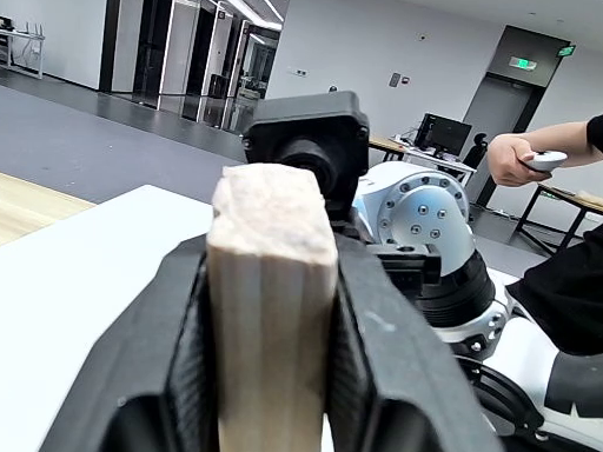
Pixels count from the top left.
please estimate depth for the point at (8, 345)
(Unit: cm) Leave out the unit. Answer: 38.2
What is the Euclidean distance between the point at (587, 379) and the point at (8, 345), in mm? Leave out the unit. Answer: 570
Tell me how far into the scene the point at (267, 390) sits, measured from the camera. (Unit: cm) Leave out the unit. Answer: 7.2
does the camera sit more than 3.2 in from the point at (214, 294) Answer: No
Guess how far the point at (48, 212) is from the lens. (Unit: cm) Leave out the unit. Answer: 68.9
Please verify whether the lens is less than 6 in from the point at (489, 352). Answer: No
